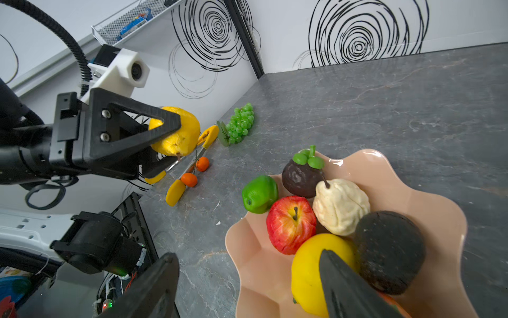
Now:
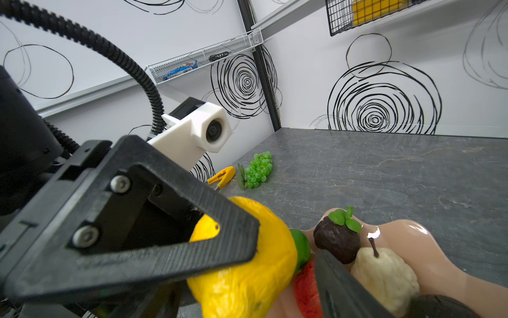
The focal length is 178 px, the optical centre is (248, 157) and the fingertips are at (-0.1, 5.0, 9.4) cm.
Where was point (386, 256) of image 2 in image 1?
[337, 185]
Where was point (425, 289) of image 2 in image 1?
[377, 208]
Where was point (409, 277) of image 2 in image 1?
[359, 200]
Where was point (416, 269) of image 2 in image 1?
[372, 192]
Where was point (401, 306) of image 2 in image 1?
[350, 225]
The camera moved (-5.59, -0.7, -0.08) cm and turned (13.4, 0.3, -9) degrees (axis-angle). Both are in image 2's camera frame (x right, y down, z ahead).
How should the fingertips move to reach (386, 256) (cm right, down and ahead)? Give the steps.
In image 1: (337, 185)
Lens distortion: small
Without the rotation = (337, 185) rotated by (-13.4, -0.3, 9) degrees = (333, 245)
Disparity in x = 333 - 386 = -53 px
Pixels from centre = 333 - 248 = 85 px
Depth = (focal length · move right - pixels from centre · move ahead) / disparity = (178 · (-5.59) - 85 · (-0.08)) / (-53) = (-995.02 - (-6.8)) / (-53) = -988.22 / (-53) = 18.6 cm
Right of the camera ≈ 14.6 cm
Down from the camera ≈ 9.6 cm
Offset = (right, down, depth) - fingertips = (14.6, 9.6, 18.6) - (-0.1, 5.0, 9.4) = (14.7, 4.6, 9.2) cm
Between the fingers? no
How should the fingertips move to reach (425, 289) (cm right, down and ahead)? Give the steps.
In image 1: (377, 208)
Lens distortion: small
Without the rotation = (377, 208) rotated by (-13.4, -0.3, 9) degrees = (377, 280)
Disparity in x = 377 - 425 = -48 px
Pixels from centre = 377 - 248 = 129 px
Depth = (focal length · move right - pixels from centre · move ahead) / disparity = (178 · (-5.59) - 129 · (-0.08)) / (-48) = (-995.02 - (-10.32)) / (-48) = -984.7 / (-48) = 20.5 cm
Right of the camera ≈ 20.5 cm
Down from the camera ≈ 14.2 cm
Offset = (right, down, depth) - fingertips = (20.5, 14.2, 20.5) - (-0.1, 5.0, 9.4) = (20.6, 9.2, 11.1) cm
Between the fingers? no
